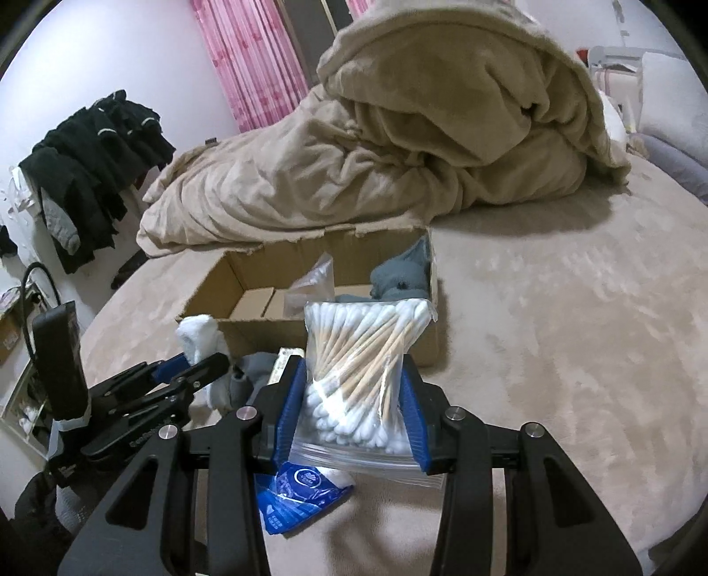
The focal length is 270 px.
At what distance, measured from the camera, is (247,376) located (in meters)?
0.21

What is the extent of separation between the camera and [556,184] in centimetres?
35.1

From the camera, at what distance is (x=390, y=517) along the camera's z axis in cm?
13.3

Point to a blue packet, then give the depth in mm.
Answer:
(297, 492), 148 mm

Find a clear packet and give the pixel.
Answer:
[314,284]

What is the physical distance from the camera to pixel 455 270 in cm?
29.9

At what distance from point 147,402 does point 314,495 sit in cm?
12.7

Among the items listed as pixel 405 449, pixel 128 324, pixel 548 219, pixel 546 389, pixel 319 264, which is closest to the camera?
pixel 405 449

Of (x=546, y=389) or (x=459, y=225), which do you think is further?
(x=459, y=225)

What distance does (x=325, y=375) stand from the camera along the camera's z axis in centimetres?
11.9

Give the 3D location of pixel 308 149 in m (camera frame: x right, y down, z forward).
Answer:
(-0.064, -0.217, 0.376)

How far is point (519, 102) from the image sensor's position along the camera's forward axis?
241 mm

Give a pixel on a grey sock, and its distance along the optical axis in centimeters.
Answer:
(257, 368), 21.5 centimeters

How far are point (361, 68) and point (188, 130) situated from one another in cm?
255.1

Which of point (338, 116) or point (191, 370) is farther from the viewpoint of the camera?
point (338, 116)

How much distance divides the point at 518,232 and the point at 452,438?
347mm

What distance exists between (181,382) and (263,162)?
0.39 m

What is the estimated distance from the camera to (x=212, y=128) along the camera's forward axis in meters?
2.17

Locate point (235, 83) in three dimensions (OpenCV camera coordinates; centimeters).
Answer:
(-122.7, -221.2, 209.5)

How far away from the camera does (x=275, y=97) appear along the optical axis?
7.210 feet
